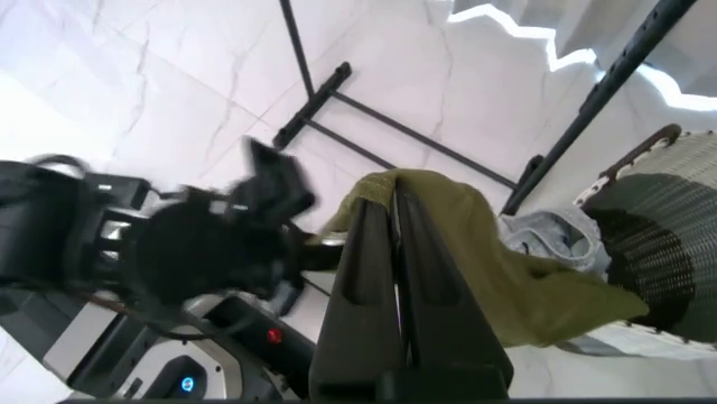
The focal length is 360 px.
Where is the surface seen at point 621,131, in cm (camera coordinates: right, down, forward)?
(83.2, -21.8, 112.3)

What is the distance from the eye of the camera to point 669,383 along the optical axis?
2.758 ft

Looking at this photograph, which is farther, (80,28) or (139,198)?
(80,28)

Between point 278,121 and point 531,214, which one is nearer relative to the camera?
point 531,214

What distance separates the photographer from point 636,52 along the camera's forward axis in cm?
50.3

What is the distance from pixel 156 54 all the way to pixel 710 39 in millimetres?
1838

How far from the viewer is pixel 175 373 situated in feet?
1.566

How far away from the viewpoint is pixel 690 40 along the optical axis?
1039mm

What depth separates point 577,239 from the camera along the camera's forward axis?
528mm

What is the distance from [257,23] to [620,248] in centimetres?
146.3

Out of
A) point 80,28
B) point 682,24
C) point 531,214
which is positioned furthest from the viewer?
point 80,28

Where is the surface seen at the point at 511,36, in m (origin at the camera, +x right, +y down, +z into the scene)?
(0.567, -0.602, 1.313)

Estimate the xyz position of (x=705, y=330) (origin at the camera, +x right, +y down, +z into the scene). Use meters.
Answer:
(0.645, 0.238, 0.658)

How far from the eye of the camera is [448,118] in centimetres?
119.6

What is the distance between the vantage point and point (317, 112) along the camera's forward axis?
4.096 feet

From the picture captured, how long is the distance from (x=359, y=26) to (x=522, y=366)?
1265 mm

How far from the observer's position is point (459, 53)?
4.270ft

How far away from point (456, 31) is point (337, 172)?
0.717 meters

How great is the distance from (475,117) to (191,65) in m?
1.072

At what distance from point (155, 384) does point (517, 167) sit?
1043 mm

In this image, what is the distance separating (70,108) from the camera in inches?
51.51

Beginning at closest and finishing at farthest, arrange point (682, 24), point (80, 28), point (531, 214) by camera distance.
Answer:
point (531, 214), point (682, 24), point (80, 28)
